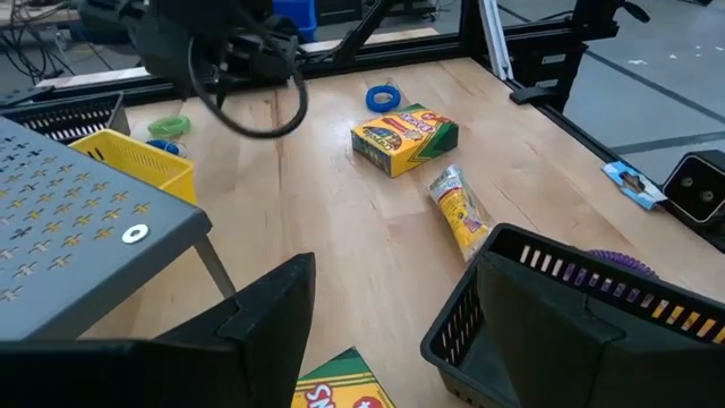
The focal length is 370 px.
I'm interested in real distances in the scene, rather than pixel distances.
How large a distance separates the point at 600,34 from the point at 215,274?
30.65 inches

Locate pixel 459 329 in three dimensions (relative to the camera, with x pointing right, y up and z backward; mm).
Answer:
(55, -71, -214)

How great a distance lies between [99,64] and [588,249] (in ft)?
7.299

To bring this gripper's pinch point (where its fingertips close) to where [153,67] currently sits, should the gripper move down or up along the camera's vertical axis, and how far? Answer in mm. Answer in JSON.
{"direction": "up", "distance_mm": 129}

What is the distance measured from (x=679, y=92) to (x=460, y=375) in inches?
112.97

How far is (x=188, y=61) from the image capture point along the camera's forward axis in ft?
0.914

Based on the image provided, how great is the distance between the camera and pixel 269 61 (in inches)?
13.34

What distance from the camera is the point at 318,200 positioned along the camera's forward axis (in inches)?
14.20

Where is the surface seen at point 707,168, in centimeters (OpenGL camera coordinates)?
(26.5, 3.0, -28.2)

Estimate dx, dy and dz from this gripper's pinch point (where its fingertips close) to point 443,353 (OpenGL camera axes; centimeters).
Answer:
(3.2, -6.0, -9.0)

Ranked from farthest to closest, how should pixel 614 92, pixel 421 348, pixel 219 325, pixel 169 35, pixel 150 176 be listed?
pixel 614 92, pixel 150 176, pixel 169 35, pixel 421 348, pixel 219 325

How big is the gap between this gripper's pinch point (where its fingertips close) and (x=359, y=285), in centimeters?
17.6

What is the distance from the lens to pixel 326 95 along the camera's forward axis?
0.540m

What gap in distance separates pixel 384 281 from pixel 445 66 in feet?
1.456

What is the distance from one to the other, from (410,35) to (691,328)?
2.096ft

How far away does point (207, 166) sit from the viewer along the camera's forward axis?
16.54 inches

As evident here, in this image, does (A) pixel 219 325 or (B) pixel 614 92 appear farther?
(B) pixel 614 92

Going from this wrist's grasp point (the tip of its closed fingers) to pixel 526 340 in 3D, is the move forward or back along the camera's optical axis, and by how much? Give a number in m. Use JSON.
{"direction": "back", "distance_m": 0.029}

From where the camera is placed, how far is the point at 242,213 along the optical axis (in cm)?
35.3

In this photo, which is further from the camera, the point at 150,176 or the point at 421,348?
the point at 150,176

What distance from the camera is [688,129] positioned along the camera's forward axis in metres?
1.899

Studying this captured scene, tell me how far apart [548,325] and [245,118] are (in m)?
0.497

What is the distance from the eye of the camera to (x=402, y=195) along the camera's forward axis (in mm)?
358

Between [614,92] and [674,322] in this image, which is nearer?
[674,322]

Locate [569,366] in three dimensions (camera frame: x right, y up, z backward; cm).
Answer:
(3.7, -2.9, -6.6)

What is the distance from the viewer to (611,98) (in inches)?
87.56

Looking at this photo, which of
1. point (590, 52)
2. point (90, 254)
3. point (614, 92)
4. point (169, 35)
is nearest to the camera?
point (90, 254)
